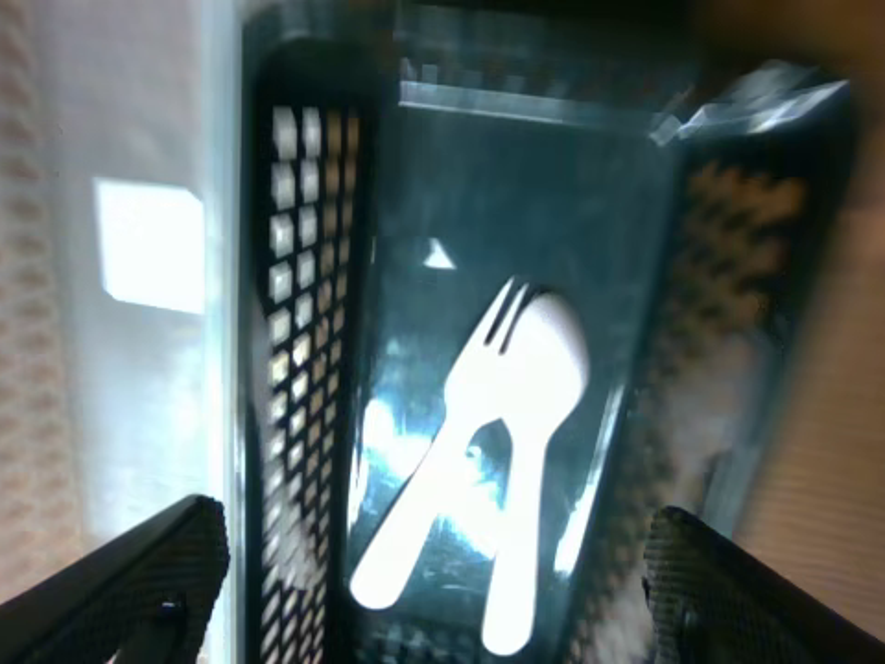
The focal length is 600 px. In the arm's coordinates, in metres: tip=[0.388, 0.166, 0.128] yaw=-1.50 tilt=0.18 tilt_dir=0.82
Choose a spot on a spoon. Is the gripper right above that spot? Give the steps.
Spoon: pixel (544, 349)
Where the gripper would land: (478, 321)
Gap right in the picture ≈ 0.024 m
Gap up in the picture ≈ -0.009 m
Picture right, in the arm's axes = (cos(yaw), sin(yaw)) = (cos(-1.50), sin(-1.50)) = (0.071, -0.997)
Picture up, in the arm's axes = (-sin(yaw), cos(yaw)) = (0.997, 0.071)
Move = gap right × picture right + gap up × picture up = 0.024 × (0.071, -0.997) + (-0.009) × (0.997, 0.071) = (-0.007, -0.025) m
Goal = tip + move = (0.388, 0.166) + (-0.007, -0.025) = (0.381, 0.141) m
Distance to move = √((-0.007)² + (-0.025)²) = 0.026 m
Lined up (within 0.02 m)? 0.026 ≥ 0.02, so no
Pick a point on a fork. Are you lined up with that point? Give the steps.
Fork: pixel (476, 384)
Where the gripper would land: (478, 321)
Gap right in the picture ≈ 0.000 m
Gap up in the picture ≈ -0.024 m
Picture right, in the arm's axes = (cos(yaw), sin(yaw)) = (cos(-1.50), sin(-1.50)) = (0.071, -0.997)
Picture up, in the arm's axes = (-sin(yaw), cos(yaw)) = (0.997, 0.071)
Move = gap right × picture right + gap up × picture up = 0.000 × (0.071, -0.997) + (-0.024) × (0.997, 0.071) = (-0.024, -0.002) m
Goal = tip + move = (0.388, 0.166) + (-0.024, -0.002) = (0.364, 0.164) m
Distance to move = √((-0.024)² + (-0.002)²) = 0.024 m
Lined up (within 0.02 m)? 0.024 ≥ 0.02, so no
